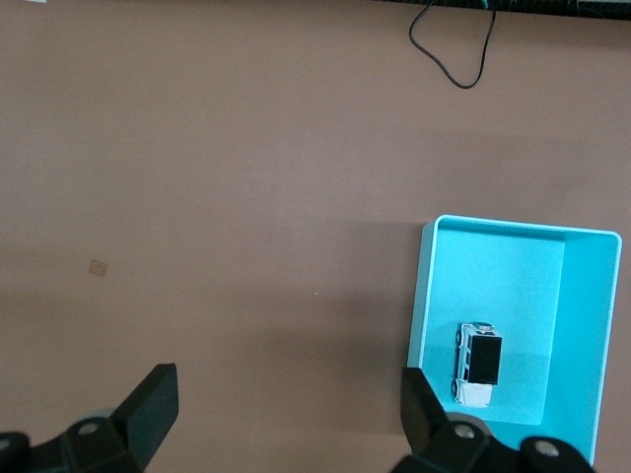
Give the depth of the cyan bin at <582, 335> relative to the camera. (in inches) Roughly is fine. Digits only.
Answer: 21
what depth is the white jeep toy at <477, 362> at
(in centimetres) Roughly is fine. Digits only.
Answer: 55
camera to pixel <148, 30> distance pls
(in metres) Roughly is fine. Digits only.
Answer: 0.60
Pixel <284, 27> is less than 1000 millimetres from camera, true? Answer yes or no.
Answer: yes
